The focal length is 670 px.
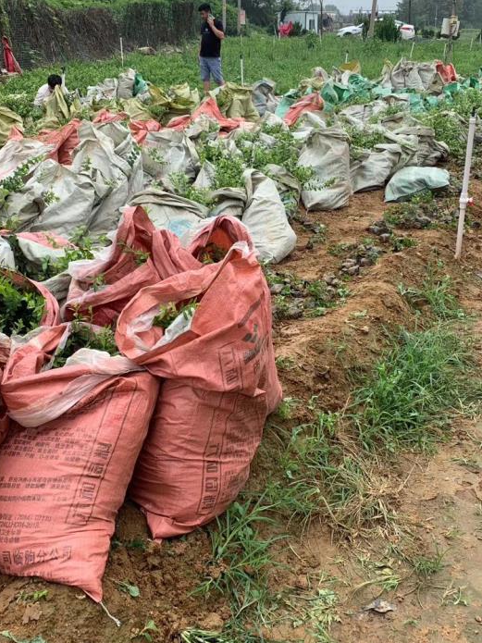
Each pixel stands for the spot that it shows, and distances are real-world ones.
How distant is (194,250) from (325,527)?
118 centimetres

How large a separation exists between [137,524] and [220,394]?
1.60 feet

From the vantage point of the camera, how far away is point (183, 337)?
2.07m

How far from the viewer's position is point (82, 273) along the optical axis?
269 cm

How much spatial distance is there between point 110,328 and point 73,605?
979 mm

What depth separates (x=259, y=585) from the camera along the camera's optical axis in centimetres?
221

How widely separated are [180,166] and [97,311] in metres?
2.81

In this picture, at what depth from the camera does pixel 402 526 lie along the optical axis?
2.49m

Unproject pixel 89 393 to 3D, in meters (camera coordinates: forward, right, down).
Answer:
(2.01, -0.44, 0.21)

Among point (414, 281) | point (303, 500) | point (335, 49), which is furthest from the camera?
point (335, 49)

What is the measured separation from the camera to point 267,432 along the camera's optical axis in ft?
8.92

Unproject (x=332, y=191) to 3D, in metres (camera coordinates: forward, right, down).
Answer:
(5.49, 0.75, -1.07)

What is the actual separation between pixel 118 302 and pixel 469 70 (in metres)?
15.4

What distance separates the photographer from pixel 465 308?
13.4ft

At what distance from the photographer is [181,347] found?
6.78ft

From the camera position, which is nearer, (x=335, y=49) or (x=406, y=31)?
(x=335, y=49)

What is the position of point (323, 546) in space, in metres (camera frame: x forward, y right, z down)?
(2.44, 0.30, 0.82)

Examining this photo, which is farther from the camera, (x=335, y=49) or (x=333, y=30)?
(x=333, y=30)

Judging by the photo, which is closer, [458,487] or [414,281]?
[458,487]

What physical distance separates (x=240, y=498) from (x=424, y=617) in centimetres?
73

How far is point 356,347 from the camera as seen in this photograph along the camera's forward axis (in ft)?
10.8

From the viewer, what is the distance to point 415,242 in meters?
4.67

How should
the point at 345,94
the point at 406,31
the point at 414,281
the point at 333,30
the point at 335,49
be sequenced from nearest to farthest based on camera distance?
the point at 414,281 < the point at 345,94 < the point at 335,49 < the point at 406,31 < the point at 333,30
